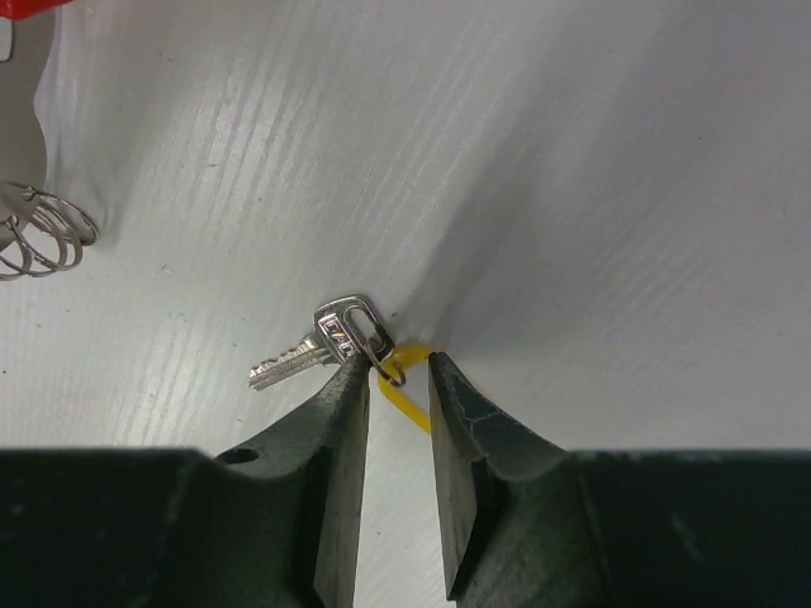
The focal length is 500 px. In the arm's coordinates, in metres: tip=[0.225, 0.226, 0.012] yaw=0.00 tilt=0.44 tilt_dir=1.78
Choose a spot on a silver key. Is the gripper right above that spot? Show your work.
Silver key: pixel (336, 341)
Spot straight below the gripper: (400, 353)
Error right in the image ≈ -0.020 m
Error up in the image ≈ 0.004 m
Image right, in the arm's axes = (cos(yaw), sin(yaw)) = (cos(0.00), sin(0.00)) = (1.000, 0.000)
Image up, in the arm's axes = (-sin(yaw), cos(yaw)) = (0.000, 1.000)
Move = error right * image right + error up * image up = -0.020 * (1.000, 0.000) + 0.004 * (0.000, 1.000) = (-0.020, 0.004) m
New position = tip + move = (0.225, 0.226) + (-0.020, 0.004) = (0.205, 0.230) m
Distance to move = sqrt((-0.020)^2 + 0.004^2) = 0.02040 m
Lined up (within 0.02 m)? 0.02040 >= 0.02, so no
